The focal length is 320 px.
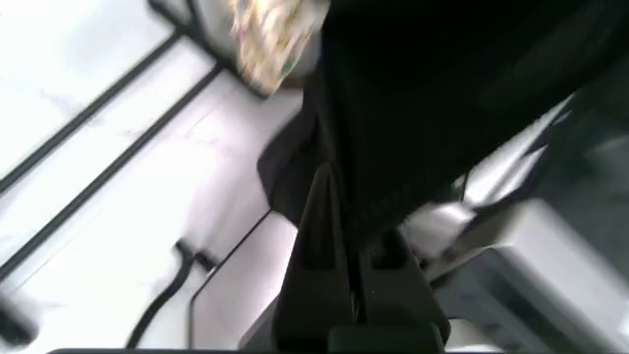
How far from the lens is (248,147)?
0.79 metres

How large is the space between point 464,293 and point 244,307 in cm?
30.3

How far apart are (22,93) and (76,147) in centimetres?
18.6

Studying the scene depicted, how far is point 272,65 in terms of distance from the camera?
44.4 cm

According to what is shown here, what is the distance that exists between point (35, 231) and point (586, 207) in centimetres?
93.7

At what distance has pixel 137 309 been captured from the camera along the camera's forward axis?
0.67 meters

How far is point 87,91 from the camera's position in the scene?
769 mm

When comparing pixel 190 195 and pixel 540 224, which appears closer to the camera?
pixel 540 224

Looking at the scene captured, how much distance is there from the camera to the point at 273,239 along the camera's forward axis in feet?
1.58

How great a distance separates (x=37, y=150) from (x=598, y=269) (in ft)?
3.25

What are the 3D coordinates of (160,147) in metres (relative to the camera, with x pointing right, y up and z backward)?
(-0.363, 0.077, -0.762)

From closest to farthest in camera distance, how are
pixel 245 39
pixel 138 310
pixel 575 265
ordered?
pixel 575 265
pixel 245 39
pixel 138 310

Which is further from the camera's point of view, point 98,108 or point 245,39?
point 98,108

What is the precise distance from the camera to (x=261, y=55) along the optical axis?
432mm

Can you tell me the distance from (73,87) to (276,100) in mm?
494

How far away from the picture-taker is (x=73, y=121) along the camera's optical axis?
747mm

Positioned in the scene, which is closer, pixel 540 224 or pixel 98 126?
pixel 540 224

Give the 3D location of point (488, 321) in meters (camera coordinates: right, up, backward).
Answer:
(0.150, -0.120, -0.269)

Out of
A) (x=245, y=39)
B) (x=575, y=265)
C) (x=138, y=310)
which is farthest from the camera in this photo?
(x=138, y=310)

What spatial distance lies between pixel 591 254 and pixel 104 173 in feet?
2.81

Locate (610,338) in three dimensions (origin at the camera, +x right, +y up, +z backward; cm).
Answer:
(24.0, -12.7, -25.5)

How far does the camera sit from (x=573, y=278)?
256mm

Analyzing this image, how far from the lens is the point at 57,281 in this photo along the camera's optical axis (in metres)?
0.67
